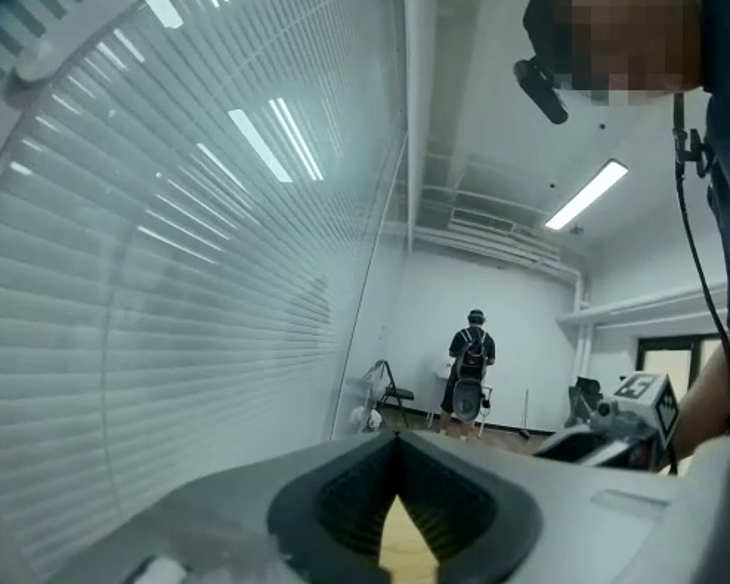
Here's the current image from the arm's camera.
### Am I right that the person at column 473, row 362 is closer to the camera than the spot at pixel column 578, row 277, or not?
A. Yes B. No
A

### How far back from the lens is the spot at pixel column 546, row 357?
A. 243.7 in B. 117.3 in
B

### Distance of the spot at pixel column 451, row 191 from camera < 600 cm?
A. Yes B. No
A

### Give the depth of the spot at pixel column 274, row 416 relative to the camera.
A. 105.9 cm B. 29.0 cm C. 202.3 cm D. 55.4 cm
D

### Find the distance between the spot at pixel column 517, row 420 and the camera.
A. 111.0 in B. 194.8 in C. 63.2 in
A

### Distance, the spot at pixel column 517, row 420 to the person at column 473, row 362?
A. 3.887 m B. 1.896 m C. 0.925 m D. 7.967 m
B

